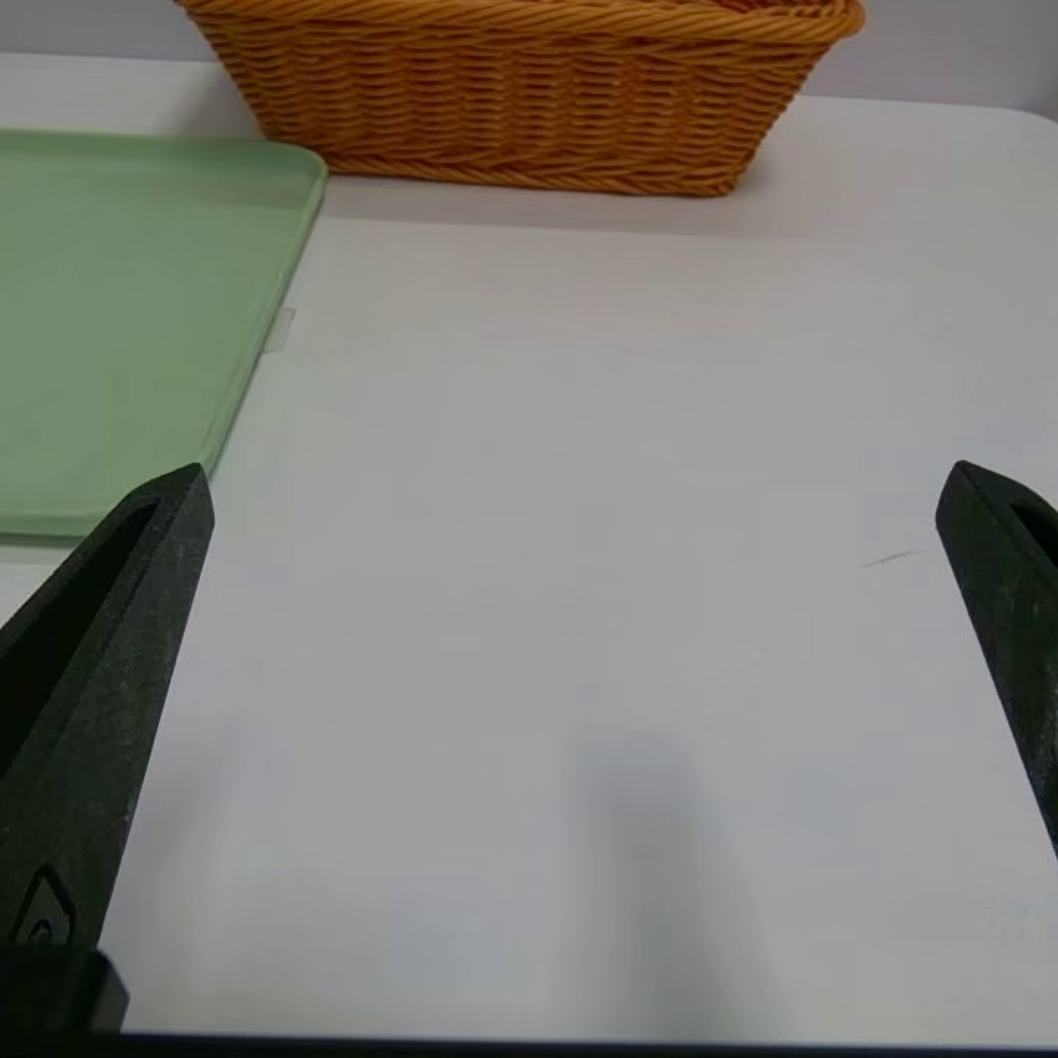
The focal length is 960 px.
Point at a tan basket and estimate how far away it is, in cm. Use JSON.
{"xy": [531, 93], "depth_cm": 40.7}
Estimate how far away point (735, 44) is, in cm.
37.8
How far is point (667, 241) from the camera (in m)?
0.412
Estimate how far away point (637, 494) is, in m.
0.282
